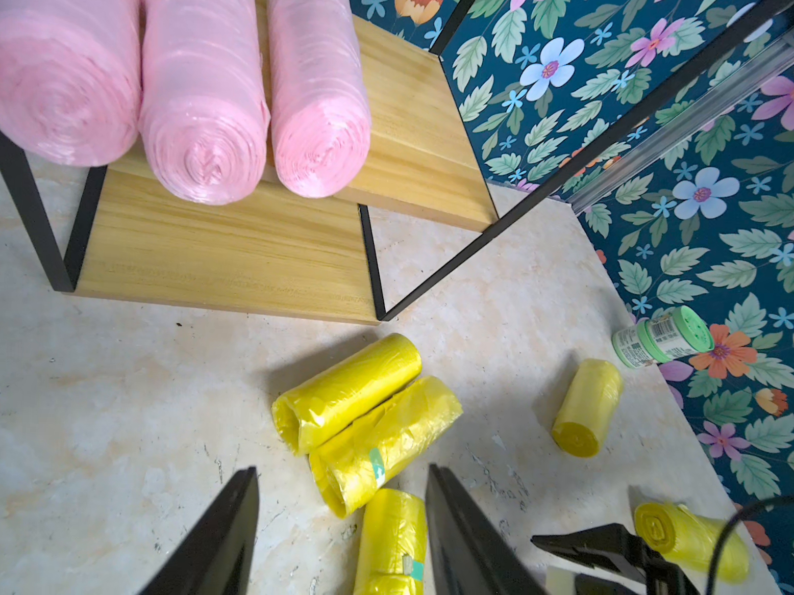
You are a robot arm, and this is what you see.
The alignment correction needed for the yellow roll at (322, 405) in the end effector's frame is 0.02 meters left and 0.11 meters down.
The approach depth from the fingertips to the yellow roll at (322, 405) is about 0.14 meters.
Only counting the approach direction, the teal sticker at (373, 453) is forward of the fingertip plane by 0.12 meters.
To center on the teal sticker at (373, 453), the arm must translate right.
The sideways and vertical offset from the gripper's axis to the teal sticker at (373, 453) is 0.02 meters right and 0.14 meters down.
